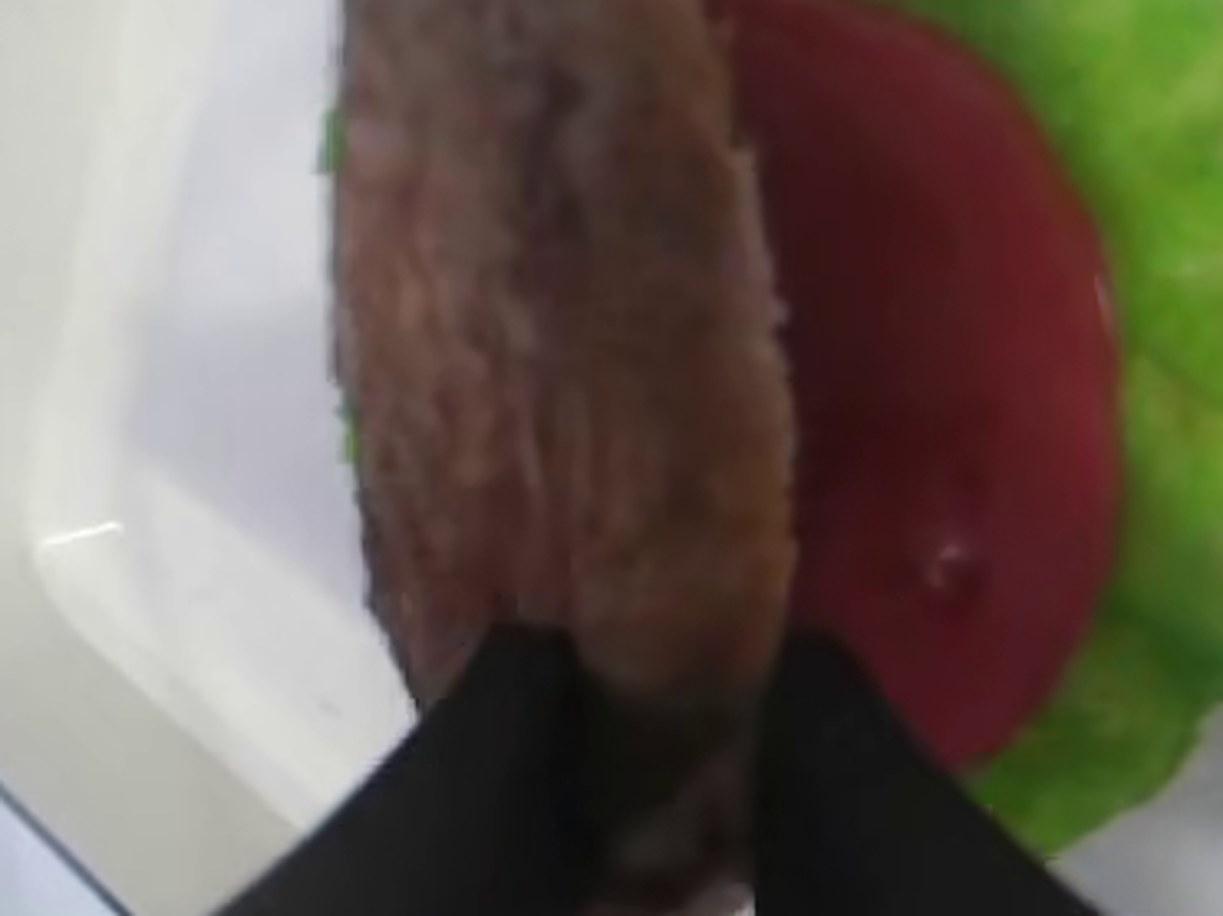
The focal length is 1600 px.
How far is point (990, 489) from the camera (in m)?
0.140
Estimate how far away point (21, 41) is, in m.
0.222
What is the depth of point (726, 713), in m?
0.106
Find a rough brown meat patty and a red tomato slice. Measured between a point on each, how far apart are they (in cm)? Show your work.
Rough brown meat patty: pixel (562, 370), depth ≈ 10.6 cm
Red tomato slice: pixel (921, 370), depth ≈ 14.0 cm
Difference in the image plane ≈ 2.9 cm
Depth difference = 14.0 − 10.6 = 3.4 cm
Total distance = √(difference in the image plane² + depth difference²) = √(2.9² + 3.4²) = 4.5 cm
